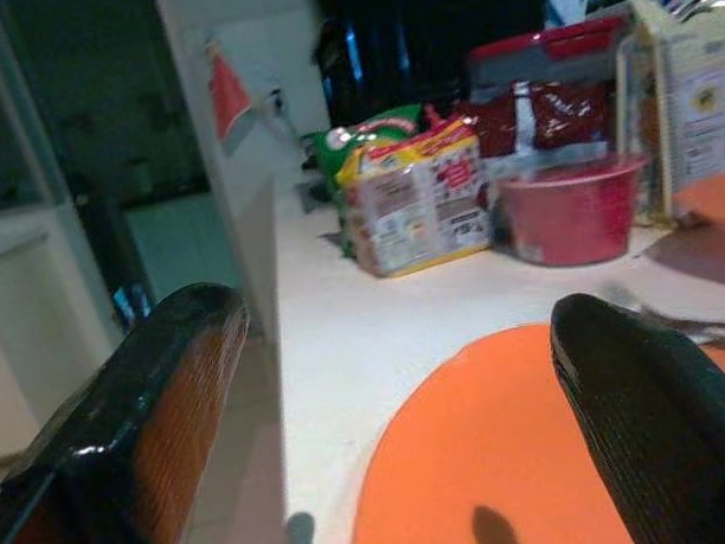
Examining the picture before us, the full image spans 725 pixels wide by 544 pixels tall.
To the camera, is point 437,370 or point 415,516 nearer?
point 415,516

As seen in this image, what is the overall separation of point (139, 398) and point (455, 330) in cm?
31.3

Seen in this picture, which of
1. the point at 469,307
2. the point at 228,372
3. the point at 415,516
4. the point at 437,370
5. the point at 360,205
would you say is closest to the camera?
the point at 228,372

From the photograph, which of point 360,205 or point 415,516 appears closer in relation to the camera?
point 415,516

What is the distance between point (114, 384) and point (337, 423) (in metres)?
0.226

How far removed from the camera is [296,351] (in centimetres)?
37.9

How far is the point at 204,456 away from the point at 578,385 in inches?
2.71

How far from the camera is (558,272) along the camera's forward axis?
424 mm

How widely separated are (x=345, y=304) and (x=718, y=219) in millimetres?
295

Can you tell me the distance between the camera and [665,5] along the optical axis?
1.566 feet

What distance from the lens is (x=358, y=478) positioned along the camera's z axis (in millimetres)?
230

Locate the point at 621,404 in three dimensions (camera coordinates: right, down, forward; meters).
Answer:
(0.041, 0.021, 0.077)

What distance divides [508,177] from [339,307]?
0.735 feet

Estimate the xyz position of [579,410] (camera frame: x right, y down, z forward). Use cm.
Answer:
(4.1, 2.6, 9.1)

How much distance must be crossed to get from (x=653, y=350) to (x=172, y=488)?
0.074 meters

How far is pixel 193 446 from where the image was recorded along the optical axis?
0.249 ft

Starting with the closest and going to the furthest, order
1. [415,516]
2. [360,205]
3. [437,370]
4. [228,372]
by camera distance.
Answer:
1. [228,372]
2. [415,516]
3. [437,370]
4. [360,205]

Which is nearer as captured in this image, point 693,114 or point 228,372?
point 228,372

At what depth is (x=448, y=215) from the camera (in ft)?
1.607

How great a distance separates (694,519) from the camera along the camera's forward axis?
6.2 centimetres

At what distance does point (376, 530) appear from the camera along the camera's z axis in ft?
0.607

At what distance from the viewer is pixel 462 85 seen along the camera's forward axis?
60.1 centimetres

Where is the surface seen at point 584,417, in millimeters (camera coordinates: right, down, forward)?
(41, 27, 89)
